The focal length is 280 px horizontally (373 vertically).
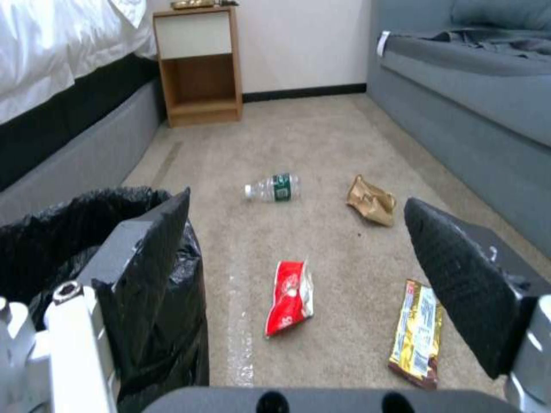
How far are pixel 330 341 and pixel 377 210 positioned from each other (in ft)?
1.125

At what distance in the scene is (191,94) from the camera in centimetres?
179.6

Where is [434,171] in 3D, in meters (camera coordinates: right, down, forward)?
(0.571, -0.091, 1.008)

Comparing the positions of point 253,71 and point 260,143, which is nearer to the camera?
point 260,143

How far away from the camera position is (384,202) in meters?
0.773

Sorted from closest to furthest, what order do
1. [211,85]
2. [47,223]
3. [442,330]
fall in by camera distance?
[47,223] → [442,330] → [211,85]

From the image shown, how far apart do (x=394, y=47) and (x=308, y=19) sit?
0.573 metres

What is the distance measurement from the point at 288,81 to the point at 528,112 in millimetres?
1344

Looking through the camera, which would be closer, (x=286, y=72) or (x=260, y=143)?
(x=260, y=143)

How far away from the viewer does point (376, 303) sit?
1.945 feet

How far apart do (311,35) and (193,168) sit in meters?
1.043

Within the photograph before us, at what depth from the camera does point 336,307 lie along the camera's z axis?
1.931ft

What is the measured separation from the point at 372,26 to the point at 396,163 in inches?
35.39

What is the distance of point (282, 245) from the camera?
75.3cm

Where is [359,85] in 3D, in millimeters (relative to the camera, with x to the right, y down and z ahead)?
(554, -598, 1858)

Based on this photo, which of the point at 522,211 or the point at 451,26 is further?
the point at 451,26

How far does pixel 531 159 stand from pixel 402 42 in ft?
2.485

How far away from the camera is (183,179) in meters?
1.073

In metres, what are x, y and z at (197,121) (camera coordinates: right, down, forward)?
(-0.437, -0.350, 1.564)

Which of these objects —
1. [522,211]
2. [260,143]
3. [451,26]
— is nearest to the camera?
[522,211]

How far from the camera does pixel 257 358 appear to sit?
512mm

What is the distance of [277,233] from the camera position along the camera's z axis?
79.4 cm

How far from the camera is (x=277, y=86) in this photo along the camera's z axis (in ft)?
5.987
